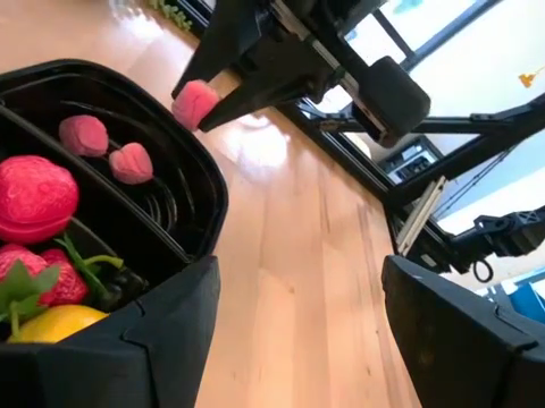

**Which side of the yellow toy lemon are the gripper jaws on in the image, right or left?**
right

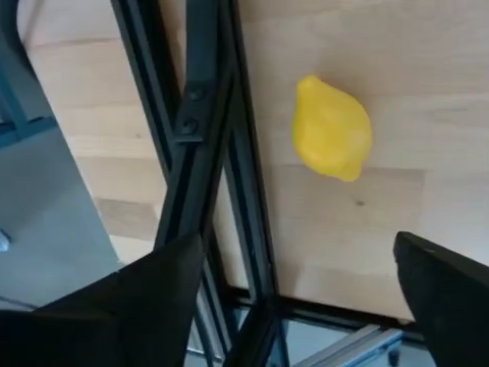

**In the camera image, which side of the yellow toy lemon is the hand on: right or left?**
left

